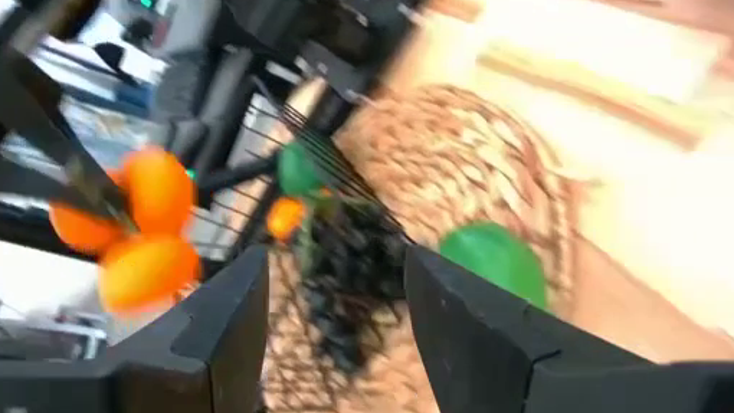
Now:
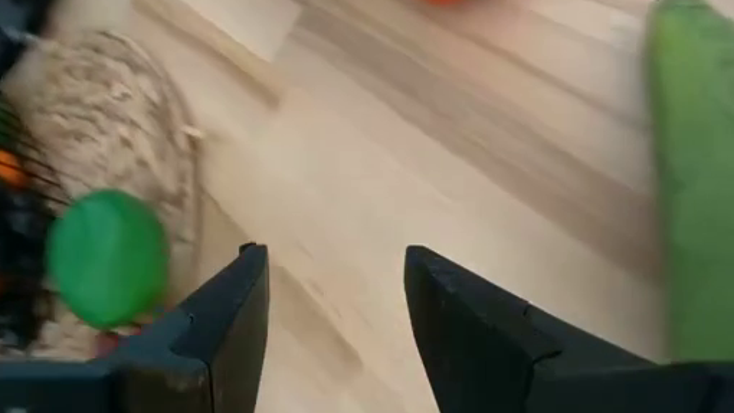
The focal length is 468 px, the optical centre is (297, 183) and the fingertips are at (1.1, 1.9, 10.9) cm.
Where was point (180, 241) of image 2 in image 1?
[553, 286]
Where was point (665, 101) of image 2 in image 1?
out of view
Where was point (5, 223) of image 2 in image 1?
[378, 246]
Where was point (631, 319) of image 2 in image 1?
out of view
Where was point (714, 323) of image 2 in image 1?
out of view
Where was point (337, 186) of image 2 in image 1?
out of view
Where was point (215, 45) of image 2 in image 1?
[594, 90]
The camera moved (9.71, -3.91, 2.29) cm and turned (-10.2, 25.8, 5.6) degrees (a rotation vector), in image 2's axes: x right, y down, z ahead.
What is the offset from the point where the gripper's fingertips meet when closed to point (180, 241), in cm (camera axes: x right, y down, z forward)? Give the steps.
Match in image 1: (553, 286)
Lens distortion: small
Corrected for the turn = (553, 286) rotated by (10.2, -25.8, -5.6) degrees = (322, 180)
Disparity in x = 322 − 180 = 142 px
Pixels from centre = 322 − 297 = 25 px
Depth = (focal length × move right − pixels from centre × move ahead) ÷ disparity = (468 × 9.71 − 25 × 2.29) ÷ 142 = (4544.28 − 57.25) ÷ 142 = 4487.03 ÷ 142 = 31.6 cm
Right of the camera = (x − centre x) × depth ÷ focal length = (180 − 297) × 31.6 ÷ 468 = -7.9 cm
Down from the camera = (y − centre y) × depth ÷ focal length = (241 − 183) × 31.6 ÷ 468 = 3.9 cm
Offset = (right, down, depth) − fingertips = (-7.9, 3.9, 31.6) − (1.1, 1.9, 10.9) = (-9.0, 2.0, 20.7) cm
Is that point where the fingertips would close? no
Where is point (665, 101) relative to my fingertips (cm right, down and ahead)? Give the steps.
Match in image 1: out of view, so can't triangulate
Estimated depth ≈ 16.1 cm
Right of the camera ≈ 12.9 cm
Down from the camera ≈ -2.9 cm
Offset = (right, down, depth) − fingertips = (12.9, -2.9, 16.1) − (1.1, 1.9, 10.9) = (11.8, -4.8, 5.2) cm
Is that point where the fingertips would close? no
